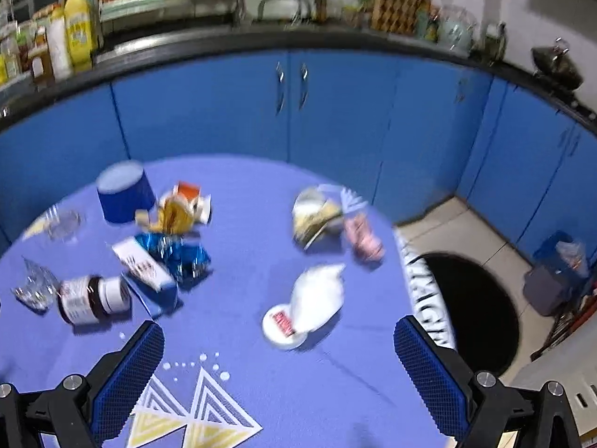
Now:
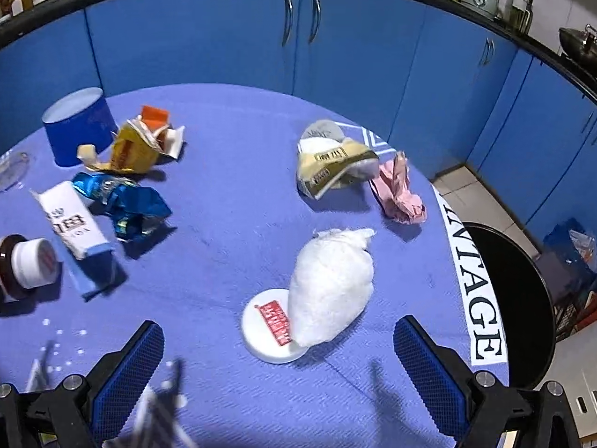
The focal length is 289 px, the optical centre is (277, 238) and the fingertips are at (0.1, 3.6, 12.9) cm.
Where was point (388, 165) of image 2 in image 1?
[354, 219]
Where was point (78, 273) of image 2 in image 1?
[148, 301]
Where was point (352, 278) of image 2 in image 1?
[327, 293]
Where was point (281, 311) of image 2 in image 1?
[286, 317]
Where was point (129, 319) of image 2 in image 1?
[187, 329]
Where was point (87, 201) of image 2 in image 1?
[149, 252]
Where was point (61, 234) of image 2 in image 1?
[138, 275]
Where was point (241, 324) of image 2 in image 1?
[262, 326]
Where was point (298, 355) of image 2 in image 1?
[298, 344]
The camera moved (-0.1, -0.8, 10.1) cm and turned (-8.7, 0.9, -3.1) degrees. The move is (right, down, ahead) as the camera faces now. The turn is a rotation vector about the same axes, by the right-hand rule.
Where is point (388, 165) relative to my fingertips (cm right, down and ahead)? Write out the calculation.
In image 1: (354, 219)
Lens distortion: too large to triangulate
Depth by eye ≈ 19.4 cm
Right of the camera ≈ 8.0 cm
Down from the camera ≈ -5.3 cm
From the fingertips = (right, down, depth) - fingertips = (8.0, -5.3, 19.4) - (0.1, 3.6, 12.9) = (7.9, -8.9, 6.5) cm
Between the fingers? no
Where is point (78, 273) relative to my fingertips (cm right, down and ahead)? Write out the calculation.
In image 1: (148, 301)
Lens distortion: too large to triangulate
Depth by eye ≈ 15.2 cm
Right of the camera ≈ -12.8 cm
Down from the camera ≈ 2.3 cm
From the fingertips = (right, down, depth) - fingertips = (-12.8, 2.3, 15.2) - (0.1, 3.6, 12.9) = (-12.9, -1.3, 2.3) cm
Between the fingers? no
